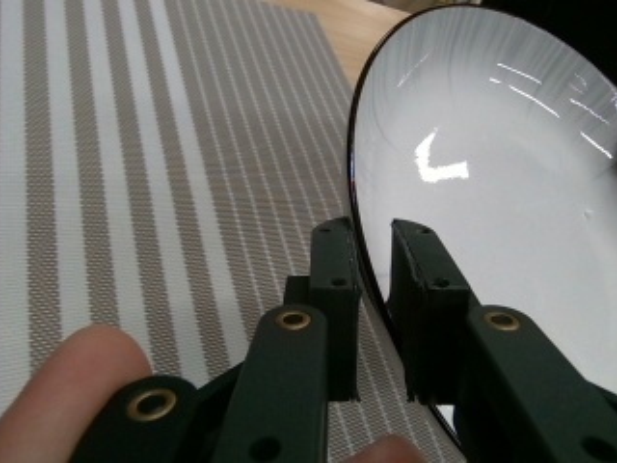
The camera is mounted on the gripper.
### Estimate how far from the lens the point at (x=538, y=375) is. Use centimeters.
approx. 5.5 cm

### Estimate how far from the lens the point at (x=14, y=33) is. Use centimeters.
approx. 25.8 cm

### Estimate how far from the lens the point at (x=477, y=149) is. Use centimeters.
approx. 18.1 cm

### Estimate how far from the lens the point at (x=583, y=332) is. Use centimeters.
approx. 16.7 cm

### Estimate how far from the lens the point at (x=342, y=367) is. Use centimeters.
approx. 7.8 cm

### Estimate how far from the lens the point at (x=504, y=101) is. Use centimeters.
approx. 18.5 cm

